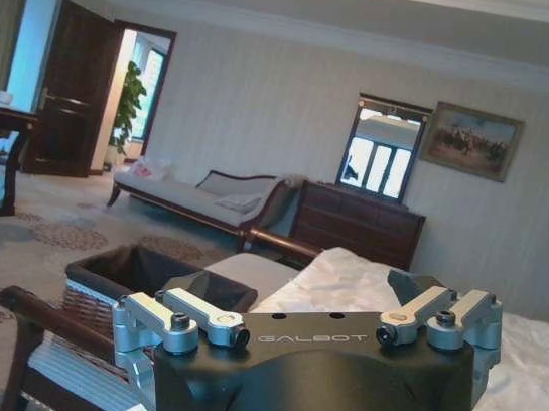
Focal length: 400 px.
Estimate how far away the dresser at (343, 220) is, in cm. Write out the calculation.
Physical span ≈ 147.9 cm
Edges: (298, 208), (417, 240)
Span in pixels = √((417 − 298)² + (240 − 208)²) = 123 px
Distance = focal length × physical span ÷ span in pixels = 400 × 147.9 ÷ 123 = 481.0 cm
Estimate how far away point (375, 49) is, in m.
5.404
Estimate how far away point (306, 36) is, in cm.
561.1
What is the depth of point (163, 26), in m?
6.108
